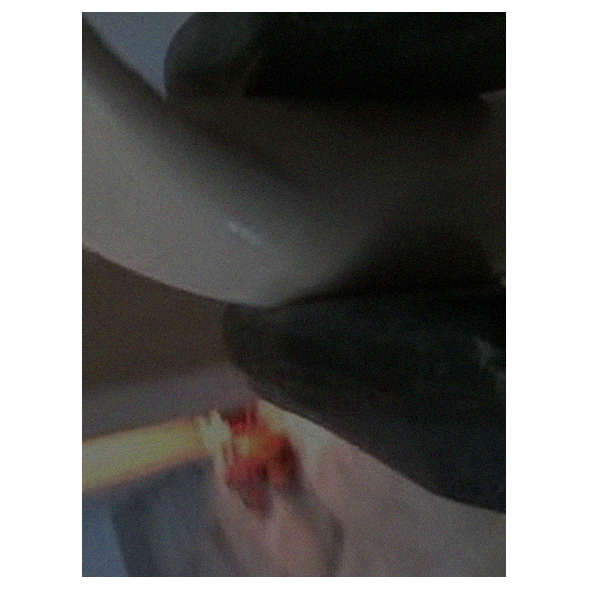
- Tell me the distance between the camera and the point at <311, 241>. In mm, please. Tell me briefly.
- The point at <311, 241> sits 69 millimeters from the camera.
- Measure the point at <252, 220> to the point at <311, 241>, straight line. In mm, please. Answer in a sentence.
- The real-world distance between the point at <252, 220> and the point at <311, 241> is approximately 6 millimeters.
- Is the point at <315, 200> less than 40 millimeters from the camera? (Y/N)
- N
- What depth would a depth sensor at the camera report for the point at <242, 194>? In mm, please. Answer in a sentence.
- Looking through the camera, the point at <242, 194> is about 65 millimeters away.
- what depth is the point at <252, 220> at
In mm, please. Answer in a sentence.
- From the look of it, the point at <252, 220> is 65 millimeters from the camera.
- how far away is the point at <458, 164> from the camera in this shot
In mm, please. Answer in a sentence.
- From where the picture was taken, the point at <458, 164> is about 77 millimeters away.
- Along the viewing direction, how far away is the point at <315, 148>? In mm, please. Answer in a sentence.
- The camera sees the point at <315, 148> at a depth of 68 millimeters.
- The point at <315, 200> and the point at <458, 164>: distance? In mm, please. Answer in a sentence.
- The Euclidean distance from the point at <315, 200> to the point at <458, 164> measures 17 millimeters.
